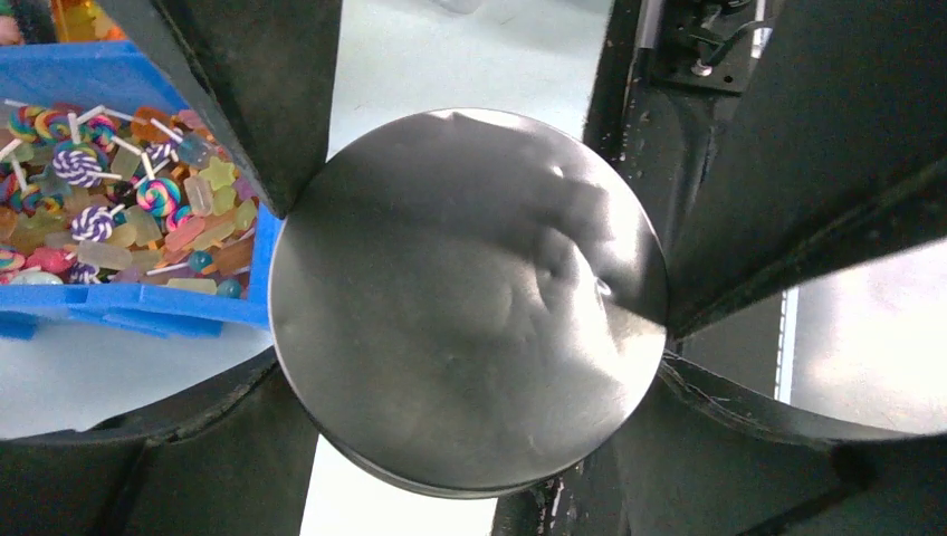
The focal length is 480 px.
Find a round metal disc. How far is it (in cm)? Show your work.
Location: (468, 284)
Endpoints: (295, 390), (641, 210)
Size in the image = sqrt((641 - 295)^2 + (390 - 210)^2) = 390 px
True size: about 7.8 cm
Distance = focal length * true size / size in the image = 480 * 7.8 / 390 = 9.6 cm
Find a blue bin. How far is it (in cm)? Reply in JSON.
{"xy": [87, 75], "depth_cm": 27.5}
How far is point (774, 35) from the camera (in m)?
0.082
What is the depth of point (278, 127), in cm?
8.5
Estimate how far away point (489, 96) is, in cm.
37.0
